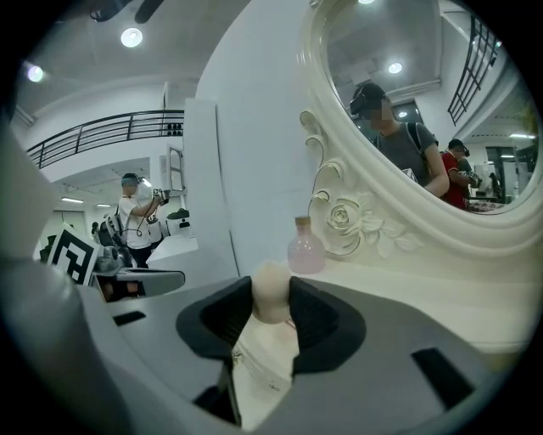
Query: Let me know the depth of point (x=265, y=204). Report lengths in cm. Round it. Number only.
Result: 48
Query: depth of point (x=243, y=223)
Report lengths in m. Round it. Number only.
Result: 0.69
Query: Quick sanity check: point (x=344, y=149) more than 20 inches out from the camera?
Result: no
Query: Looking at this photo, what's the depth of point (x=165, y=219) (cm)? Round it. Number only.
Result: 186
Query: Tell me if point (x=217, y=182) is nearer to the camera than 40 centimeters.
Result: no
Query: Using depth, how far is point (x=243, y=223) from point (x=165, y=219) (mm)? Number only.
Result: 2030
